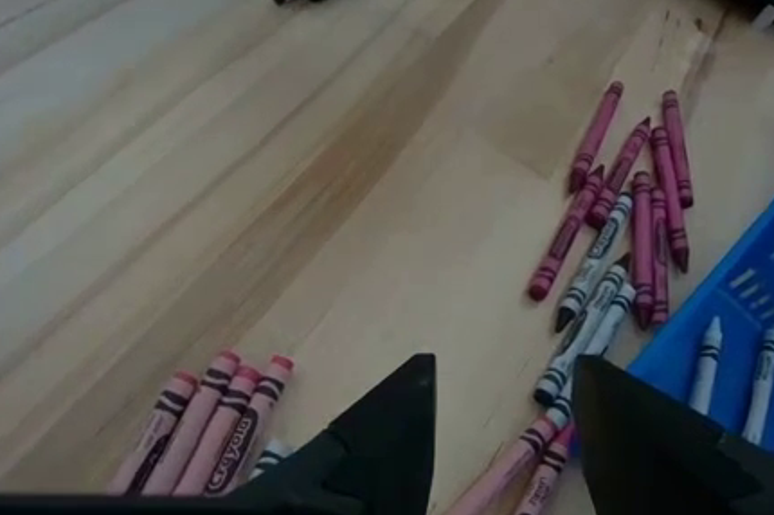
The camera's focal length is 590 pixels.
[request] Question for the scene: gripper goes 15 centimetres ahead in its facing direction — is the magenta crayons @ 218,431 still beyond it? Return JSON.
[reply] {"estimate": false}
[request] What's the planar correction from the current tool axis to the magenta crayons @ 218,431? (Unit: cm) Return JSON. Use signs: + is left and up.
[reply] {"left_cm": 8.8, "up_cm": -5.5}
